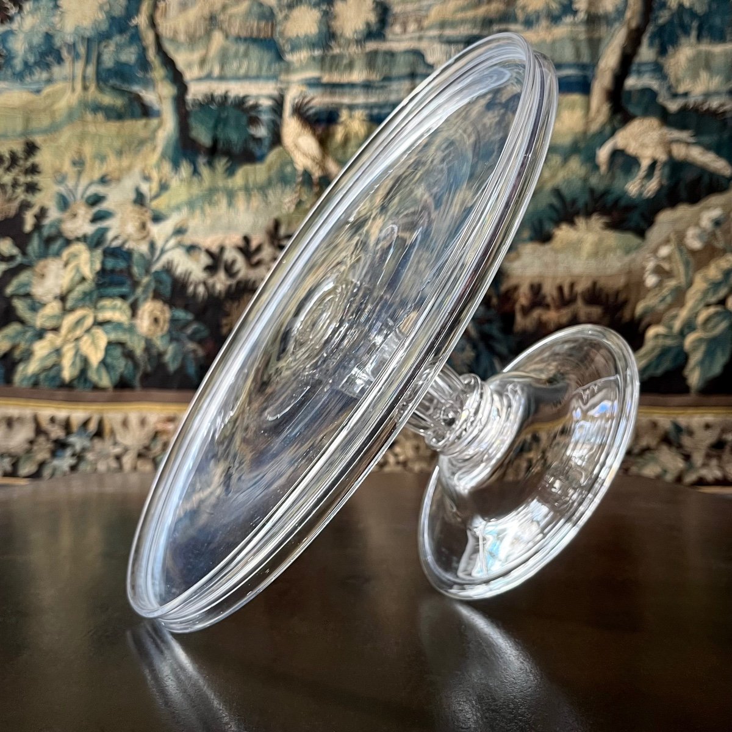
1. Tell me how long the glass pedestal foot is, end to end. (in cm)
13.0
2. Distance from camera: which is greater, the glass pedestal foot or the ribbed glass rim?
glass pedestal foot
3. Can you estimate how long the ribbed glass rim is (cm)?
22.1
